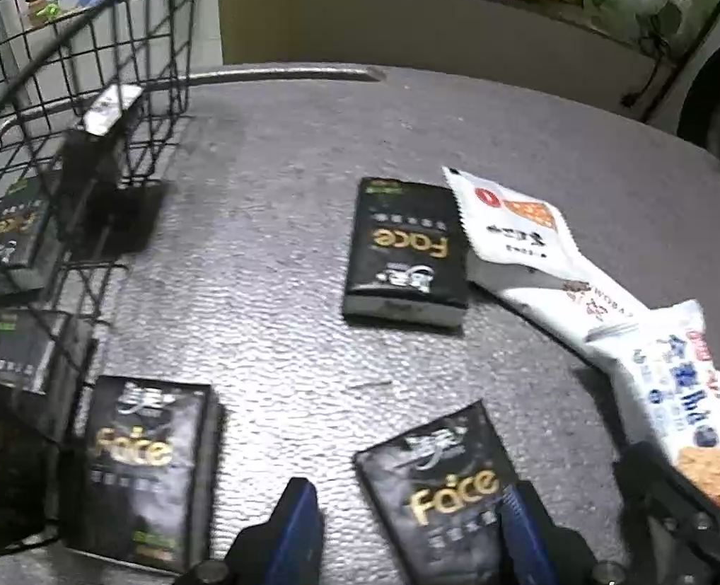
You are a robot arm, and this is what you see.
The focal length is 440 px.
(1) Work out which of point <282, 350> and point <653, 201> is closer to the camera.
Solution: point <282, 350>
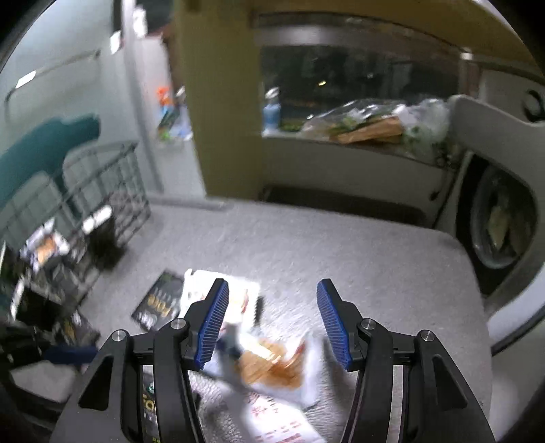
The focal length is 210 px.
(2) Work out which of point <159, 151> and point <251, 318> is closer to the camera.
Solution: point <251, 318>
